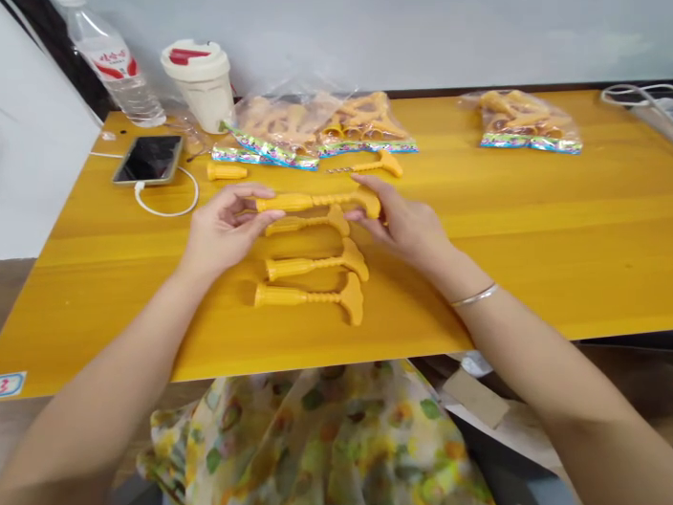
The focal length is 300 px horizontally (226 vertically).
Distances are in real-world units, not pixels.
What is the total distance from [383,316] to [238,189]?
23.0cm

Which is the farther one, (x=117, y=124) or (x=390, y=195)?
(x=117, y=124)

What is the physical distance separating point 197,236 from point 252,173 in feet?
0.73

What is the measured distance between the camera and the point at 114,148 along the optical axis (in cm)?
44.0

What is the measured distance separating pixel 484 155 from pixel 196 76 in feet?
1.50

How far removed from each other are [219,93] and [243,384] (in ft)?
1.94

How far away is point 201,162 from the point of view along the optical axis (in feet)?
1.49

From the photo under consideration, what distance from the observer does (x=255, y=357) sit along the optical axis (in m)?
0.31

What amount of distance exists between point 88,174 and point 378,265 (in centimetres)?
45.0

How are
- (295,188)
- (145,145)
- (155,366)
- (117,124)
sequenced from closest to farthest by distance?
(155,366), (295,188), (117,124), (145,145)

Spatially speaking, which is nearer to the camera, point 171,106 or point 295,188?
point 295,188

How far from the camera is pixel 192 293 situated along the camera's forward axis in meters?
0.28

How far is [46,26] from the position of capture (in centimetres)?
35.7

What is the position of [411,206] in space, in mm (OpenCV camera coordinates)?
(70, -57, 283)

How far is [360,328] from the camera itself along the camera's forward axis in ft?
1.08

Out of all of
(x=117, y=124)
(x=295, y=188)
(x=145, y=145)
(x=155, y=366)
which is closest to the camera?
(x=155, y=366)

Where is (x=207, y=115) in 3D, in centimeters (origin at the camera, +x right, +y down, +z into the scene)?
(-19.9, -28.1, 43.2)

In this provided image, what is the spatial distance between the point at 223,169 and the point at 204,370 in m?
0.33

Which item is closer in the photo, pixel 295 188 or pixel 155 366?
pixel 155 366

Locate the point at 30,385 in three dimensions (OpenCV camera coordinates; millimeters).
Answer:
(-302, 172, 292)

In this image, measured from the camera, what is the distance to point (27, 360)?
300 mm

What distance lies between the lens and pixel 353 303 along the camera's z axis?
1.105 feet

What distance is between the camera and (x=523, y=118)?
49.1cm
